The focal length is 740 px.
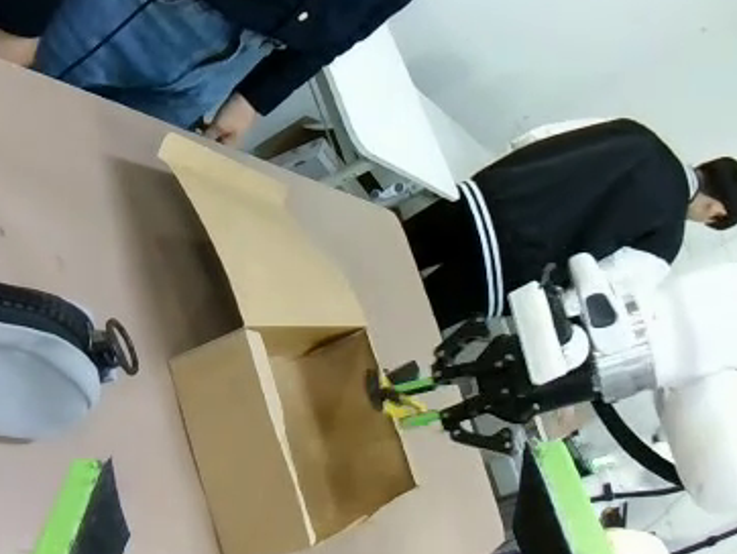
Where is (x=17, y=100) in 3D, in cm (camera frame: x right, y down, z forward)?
(-29.1, -14.7, 55.4)

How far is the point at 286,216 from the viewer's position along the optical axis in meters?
0.799

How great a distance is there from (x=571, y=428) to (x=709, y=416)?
183.6cm

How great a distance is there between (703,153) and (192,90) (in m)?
3.096

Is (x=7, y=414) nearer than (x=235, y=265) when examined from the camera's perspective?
Yes

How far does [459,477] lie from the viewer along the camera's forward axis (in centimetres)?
108.8

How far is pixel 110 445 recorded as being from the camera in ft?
1.684

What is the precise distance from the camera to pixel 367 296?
3.404 ft

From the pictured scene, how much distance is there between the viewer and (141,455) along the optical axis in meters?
0.537

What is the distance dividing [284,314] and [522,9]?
2.302 metres

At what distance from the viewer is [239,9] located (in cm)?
72.2

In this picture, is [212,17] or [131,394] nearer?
[131,394]

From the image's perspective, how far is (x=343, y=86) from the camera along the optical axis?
4.335 ft

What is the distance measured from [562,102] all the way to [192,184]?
10.110ft

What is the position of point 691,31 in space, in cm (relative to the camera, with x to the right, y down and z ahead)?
(155.6, -112.1, 313.9)

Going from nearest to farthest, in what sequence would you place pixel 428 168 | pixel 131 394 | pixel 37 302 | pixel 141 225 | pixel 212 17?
pixel 37 302, pixel 131 394, pixel 141 225, pixel 212 17, pixel 428 168

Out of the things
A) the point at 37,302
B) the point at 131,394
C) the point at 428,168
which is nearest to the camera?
the point at 37,302

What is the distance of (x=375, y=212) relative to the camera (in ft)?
3.942

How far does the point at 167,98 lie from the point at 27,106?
282 millimetres

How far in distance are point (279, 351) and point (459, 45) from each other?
2184 millimetres

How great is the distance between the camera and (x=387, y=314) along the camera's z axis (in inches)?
42.53

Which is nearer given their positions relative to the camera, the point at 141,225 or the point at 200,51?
the point at 141,225

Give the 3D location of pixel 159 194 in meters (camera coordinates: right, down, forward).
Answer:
(-0.201, -0.079, 0.689)
